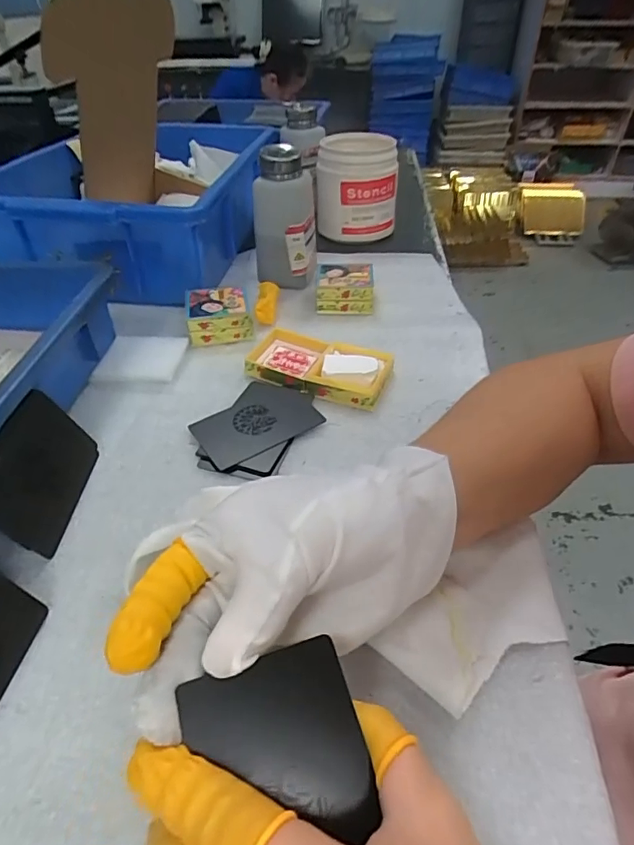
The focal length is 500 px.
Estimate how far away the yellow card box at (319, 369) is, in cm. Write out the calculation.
Edges: (250, 353), (387, 384)
True span ≈ 11.4 cm
Span in the image = √((387 − 250)² + (384 − 353)²) = 140 px
Distance from the camera = focal length × true span ÷ span in the image = 500 × 11.4 ÷ 140 = 40.7 cm
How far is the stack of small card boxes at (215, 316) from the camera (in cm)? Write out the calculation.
Edges: (186, 318), (252, 318)
True span ≈ 6.0 cm
Span in the image = 252 − 186 = 66 px
Distance from the camera = focal length × true span ÷ span in the image = 500 × 6.0 ÷ 66 = 45.5 cm
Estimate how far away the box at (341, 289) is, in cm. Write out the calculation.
Edges: (316, 289), (374, 289)
True span ≈ 5.7 cm
Span in the image = 374 − 316 = 58 px
Distance from the camera = focal length × true span ÷ span in the image = 500 × 5.7 ÷ 58 = 49.1 cm
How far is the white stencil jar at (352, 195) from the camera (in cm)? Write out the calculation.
Edges: (356, 132), (356, 244)
True span ≈ 13.6 cm
Span in the image = 244 − 132 = 112 px
Distance from the camera = focal length × true span ÷ span in the image = 500 × 13.6 ÷ 112 = 60.7 cm
